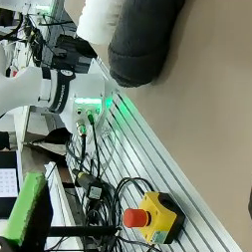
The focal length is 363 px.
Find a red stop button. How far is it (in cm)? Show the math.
Position in the image: (140, 218)
Edges: (122, 217), (150, 217)
Apparent size = 150 - 122 = 28 px
True size ≈ 5.1 cm
Distance from the camera = focal length · true size / apparent size = 363 · 5.1 / 28 = 66.1 cm
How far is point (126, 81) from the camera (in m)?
0.513
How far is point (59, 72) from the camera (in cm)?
99.7
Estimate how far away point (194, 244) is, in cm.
61.3
